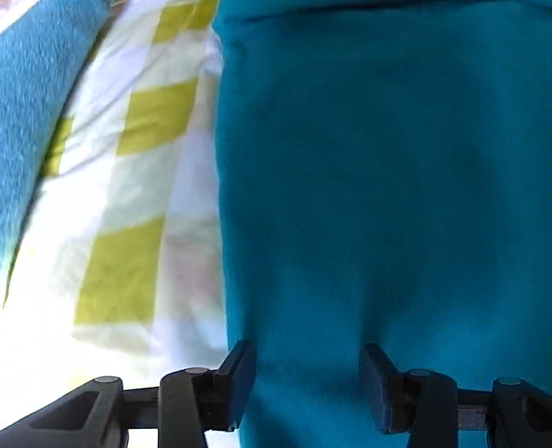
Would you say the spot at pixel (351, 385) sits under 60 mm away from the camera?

No.

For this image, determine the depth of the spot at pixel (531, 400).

It's 74 mm away.

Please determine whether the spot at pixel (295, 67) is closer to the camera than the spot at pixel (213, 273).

No.

